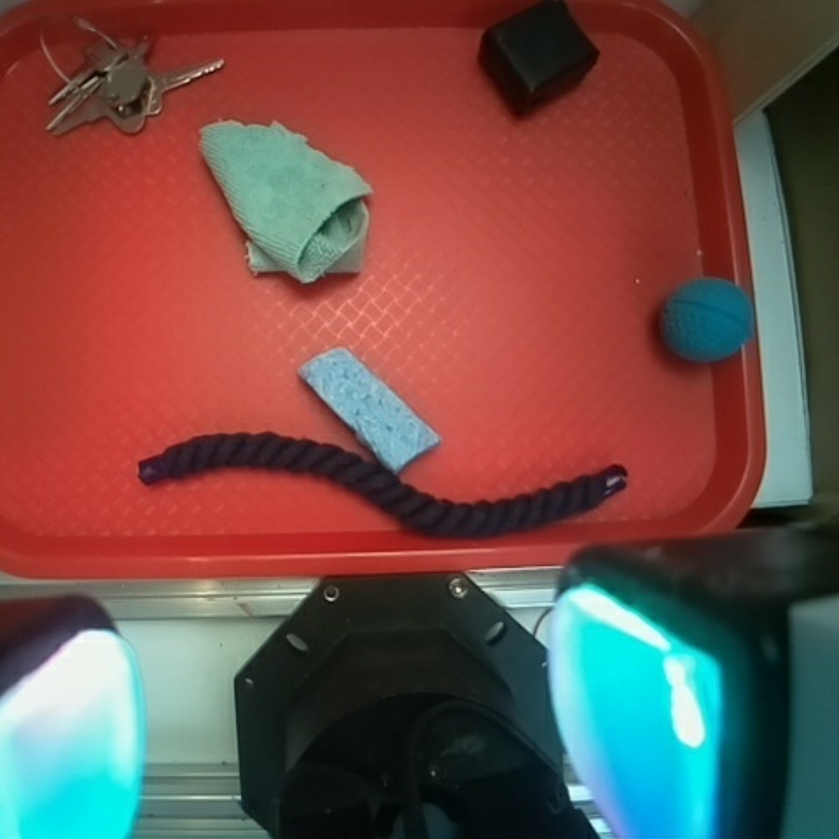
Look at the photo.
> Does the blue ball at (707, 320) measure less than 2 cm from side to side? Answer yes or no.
no
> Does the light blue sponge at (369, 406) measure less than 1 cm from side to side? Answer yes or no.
no
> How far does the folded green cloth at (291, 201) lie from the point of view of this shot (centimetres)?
29.2
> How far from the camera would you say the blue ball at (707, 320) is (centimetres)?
28.6
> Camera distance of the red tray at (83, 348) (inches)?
12.2
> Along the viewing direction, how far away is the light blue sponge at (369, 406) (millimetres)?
297
